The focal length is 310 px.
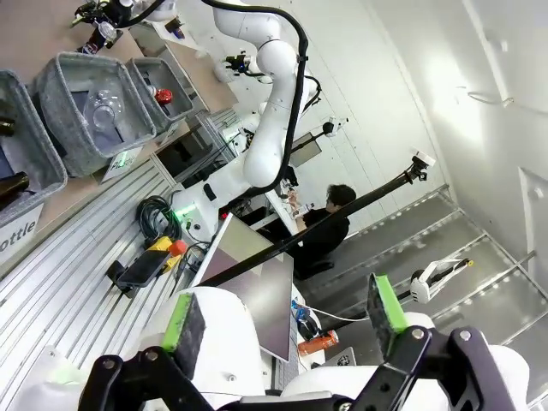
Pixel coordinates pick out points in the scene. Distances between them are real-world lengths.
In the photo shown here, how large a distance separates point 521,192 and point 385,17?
212.7 cm

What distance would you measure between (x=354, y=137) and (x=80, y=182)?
3.257 m

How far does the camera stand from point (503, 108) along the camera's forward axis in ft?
5.373

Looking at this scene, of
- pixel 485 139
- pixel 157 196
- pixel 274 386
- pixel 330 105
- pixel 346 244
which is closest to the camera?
pixel 274 386

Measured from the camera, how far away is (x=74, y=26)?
1.891 feet

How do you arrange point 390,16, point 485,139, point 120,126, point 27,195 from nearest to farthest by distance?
point 27,195, point 120,126, point 485,139, point 390,16

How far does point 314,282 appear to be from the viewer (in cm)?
359.8

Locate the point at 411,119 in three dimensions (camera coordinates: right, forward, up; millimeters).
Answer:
(1597, 3239, 1053)

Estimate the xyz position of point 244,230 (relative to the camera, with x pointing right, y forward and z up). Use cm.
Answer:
(-12.0, 128.6, -8.4)

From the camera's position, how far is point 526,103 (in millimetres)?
1362

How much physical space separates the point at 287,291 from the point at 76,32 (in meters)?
1.109

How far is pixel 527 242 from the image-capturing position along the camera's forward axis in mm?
1973

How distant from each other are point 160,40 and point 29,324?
1.707 metres

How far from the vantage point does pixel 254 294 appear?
100.0cm

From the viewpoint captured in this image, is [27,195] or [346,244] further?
[346,244]

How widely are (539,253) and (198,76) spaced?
2.940 metres

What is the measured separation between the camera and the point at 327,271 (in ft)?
11.904

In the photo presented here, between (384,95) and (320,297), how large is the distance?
2.373m

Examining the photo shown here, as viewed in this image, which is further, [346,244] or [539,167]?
[346,244]

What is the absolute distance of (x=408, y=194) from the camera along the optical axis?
3638 mm

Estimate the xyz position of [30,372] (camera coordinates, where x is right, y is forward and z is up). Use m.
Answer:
(-0.388, 0.333, -0.260)

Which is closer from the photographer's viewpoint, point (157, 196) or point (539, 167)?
point (157, 196)

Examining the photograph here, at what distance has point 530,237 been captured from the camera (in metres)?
1.906
